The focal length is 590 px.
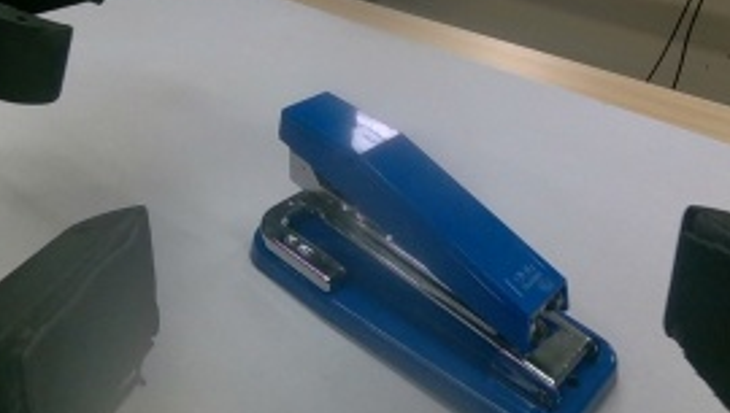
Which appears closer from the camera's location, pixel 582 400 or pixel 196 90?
pixel 582 400

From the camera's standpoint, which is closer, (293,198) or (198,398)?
(198,398)

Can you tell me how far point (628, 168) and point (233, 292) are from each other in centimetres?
19.8

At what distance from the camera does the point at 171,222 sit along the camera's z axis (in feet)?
0.812

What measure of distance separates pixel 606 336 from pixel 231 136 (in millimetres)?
201

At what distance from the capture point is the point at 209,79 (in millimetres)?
361

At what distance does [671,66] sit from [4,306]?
1477 mm

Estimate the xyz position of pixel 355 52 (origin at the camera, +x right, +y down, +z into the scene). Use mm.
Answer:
(-7, -106, 400)

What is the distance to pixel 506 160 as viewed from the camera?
11.52 inches

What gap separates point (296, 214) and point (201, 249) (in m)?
0.043

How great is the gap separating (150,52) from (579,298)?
317 mm

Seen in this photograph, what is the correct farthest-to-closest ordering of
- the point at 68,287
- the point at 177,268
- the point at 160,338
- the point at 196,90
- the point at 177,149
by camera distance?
the point at 196,90, the point at 177,149, the point at 177,268, the point at 160,338, the point at 68,287

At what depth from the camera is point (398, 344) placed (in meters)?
0.187

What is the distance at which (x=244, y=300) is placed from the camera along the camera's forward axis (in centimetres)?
21.2

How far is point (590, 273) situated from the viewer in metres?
0.228

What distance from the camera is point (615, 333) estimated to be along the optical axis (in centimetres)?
20.5

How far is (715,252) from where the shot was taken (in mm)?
82

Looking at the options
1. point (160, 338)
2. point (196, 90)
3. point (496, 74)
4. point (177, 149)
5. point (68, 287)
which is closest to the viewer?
point (68, 287)

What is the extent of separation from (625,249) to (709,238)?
16.8 centimetres

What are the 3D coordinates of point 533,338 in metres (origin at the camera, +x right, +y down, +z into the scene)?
(0.049, 0.038, 0.173)

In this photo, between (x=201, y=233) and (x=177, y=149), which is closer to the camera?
(x=201, y=233)

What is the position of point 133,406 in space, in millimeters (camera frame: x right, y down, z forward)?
(-69, 60, 176)

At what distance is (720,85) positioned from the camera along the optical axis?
1.284 m
